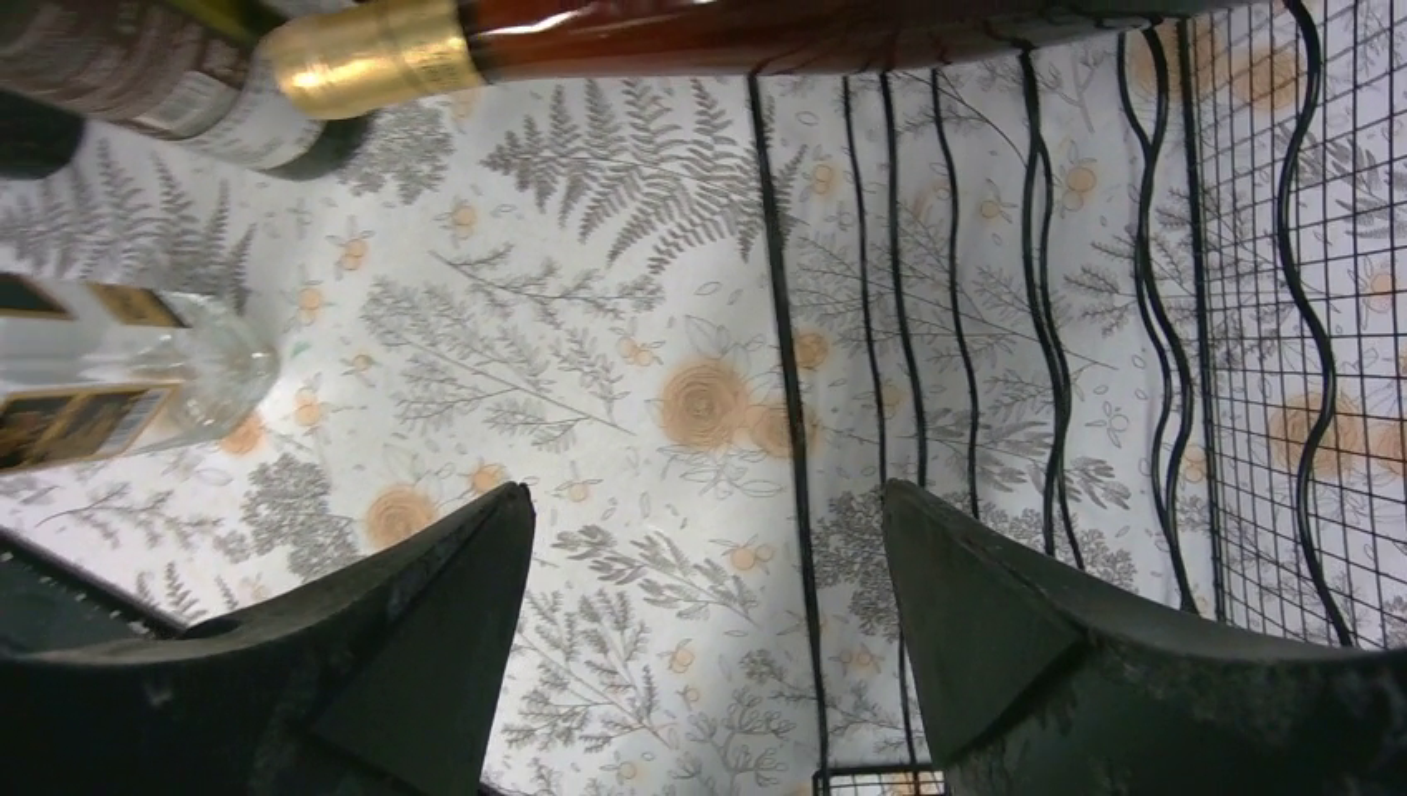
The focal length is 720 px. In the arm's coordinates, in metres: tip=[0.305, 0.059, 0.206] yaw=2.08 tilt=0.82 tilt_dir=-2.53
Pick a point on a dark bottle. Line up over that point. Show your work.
Dark bottle: pixel (42, 131)
Where the gripper would land: (757, 418)
Offset right in the image ≈ -0.359 m
Offset up in the image ≈ 0.148 m
Image right, in the arm's axes = (cos(yaw), sin(yaw)) = (cos(2.08), sin(2.08)) = (-0.487, 0.873)
Image up, in the arm's axes = (-sin(yaw), cos(yaw)) = (-0.873, -0.487)
Move = offset right × image right + offset up × image up = -0.359 × (-0.487, 0.873) + 0.148 × (-0.873, -0.487) = (0.046, -0.385) m
New position = tip + move = (0.305, 0.059) + (0.046, -0.385) = (0.351, -0.326) m
Distance to move = √(0.046² + (-0.385)²) = 0.388 m
Lined up already (within 0.02 m)? 0.388 ≥ 0.02, so no
